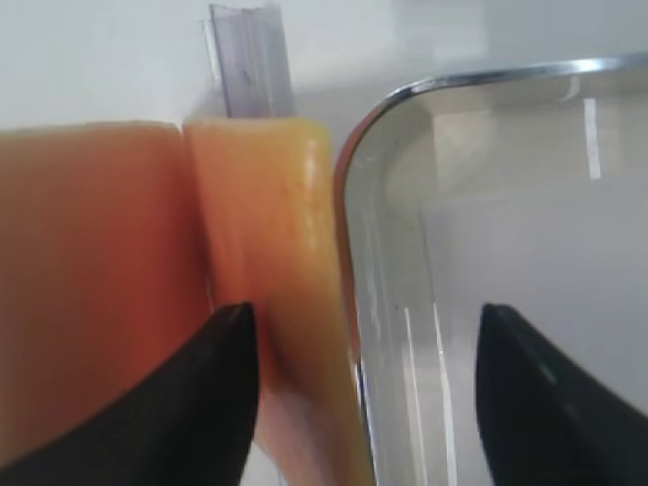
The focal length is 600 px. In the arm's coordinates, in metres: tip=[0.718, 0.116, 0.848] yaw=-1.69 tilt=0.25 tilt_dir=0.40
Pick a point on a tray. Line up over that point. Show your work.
Tray: pixel (516, 228)
Going straight down, the gripper lands at: (367, 328)
Gap right in the image ≈ 0.037 m
Gap up in the image ≈ 0.008 m
Image right, in the arm's axes = (cos(yaw), sin(yaw)) = (cos(-1.69), sin(-1.69)) = (-0.119, -0.993)
Image up, in the arm's axes = (-sin(yaw), cos(yaw)) = (0.993, -0.119)
Move = gap right × image right + gap up × image up = 0.037 × (-0.119, -0.993) + 0.008 × (0.993, -0.119) = (0.004, -0.038) m
Goal = tip + move = (0.718, 0.116) + (0.004, -0.038) = (0.722, 0.078) m
Distance to move = √(0.004² + (-0.038)²) = 0.038 m
Lined up before the move (within 0.02 m)? 0.038 ≥ 0.02, so no
